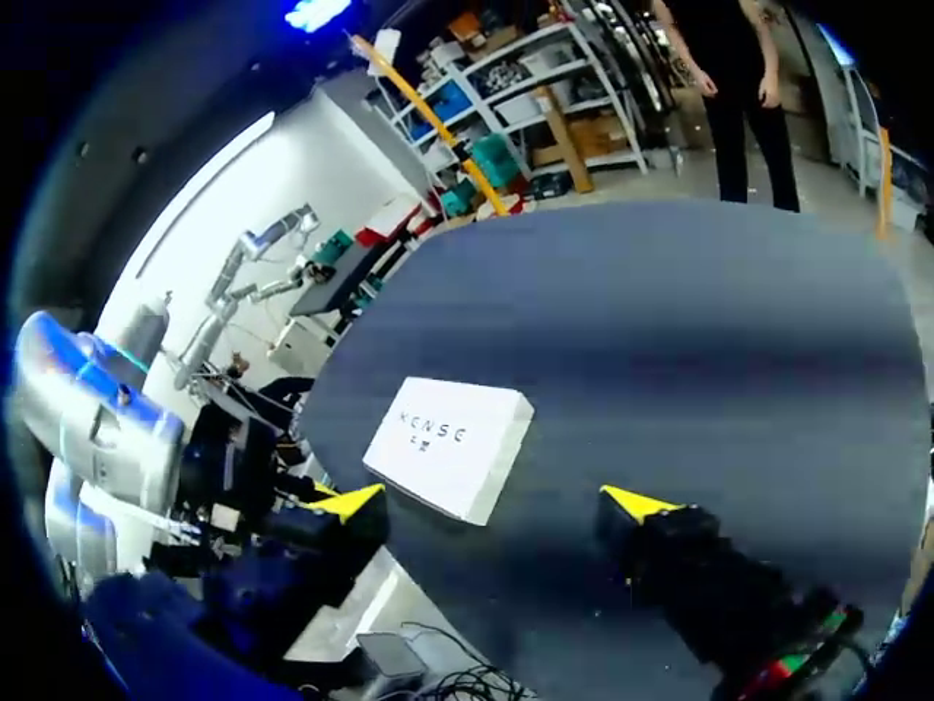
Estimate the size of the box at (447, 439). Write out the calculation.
Actual size ≈ 14.9 cm
Opposite edges: (420, 500), (473, 384)
Size in the image = √((473 - 420)² + (500 - 384)²) = 128 px
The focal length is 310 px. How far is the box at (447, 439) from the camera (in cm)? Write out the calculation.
Depth = focal length × actual size / size in the image = 310 × 14.9 / 128 = 36.1 cm
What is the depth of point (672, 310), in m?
0.32
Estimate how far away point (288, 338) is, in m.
2.40
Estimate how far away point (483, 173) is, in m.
2.34
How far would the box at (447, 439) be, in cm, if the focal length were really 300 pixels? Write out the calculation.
Depth = focal length × actual size / size in the image = 300 × 14.9 / 128 = 34.9 cm
